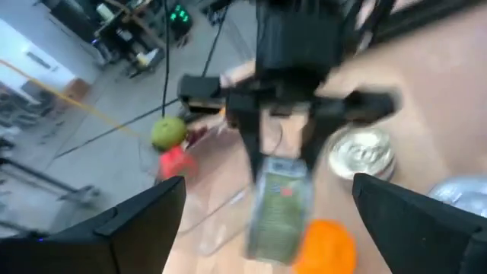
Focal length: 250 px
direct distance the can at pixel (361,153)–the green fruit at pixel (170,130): 0.389 m
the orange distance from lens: 0.247 m
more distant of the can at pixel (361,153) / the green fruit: The green fruit
